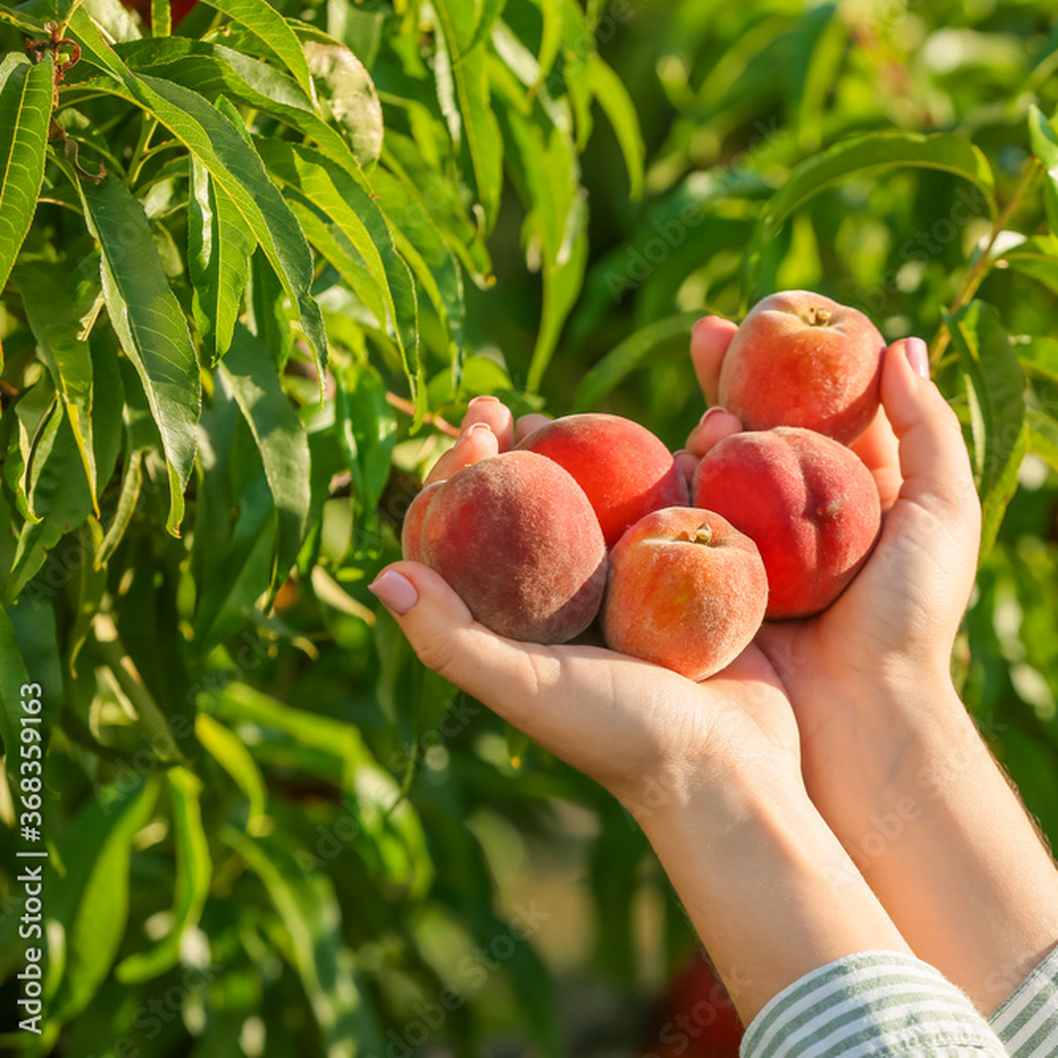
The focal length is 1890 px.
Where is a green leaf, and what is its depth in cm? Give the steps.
Pixel: (146, 325)
Edges: (108, 176), (178, 532)
Size in the image = √((178 − 108)² + (532 − 176)²) = 363 px
Actual size ≈ 11.3 cm
Depth = focal length × actual size / size in the image = 1890 × 11.3 / 363 = 58.8 cm
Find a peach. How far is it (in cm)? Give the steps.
Pixel: (795, 511)
Edges: (736, 433), (847, 582)
Size in the image = √((847 − 736)² + (582 − 433)²) = 186 px
Actual size ≈ 6.9 cm
Depth = focal length × actual size / size in the image = 1890 × 6.9 / 186 = 70.1 cm
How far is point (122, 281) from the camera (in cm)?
59.0
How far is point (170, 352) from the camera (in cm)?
58.8
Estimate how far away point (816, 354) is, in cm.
72.3
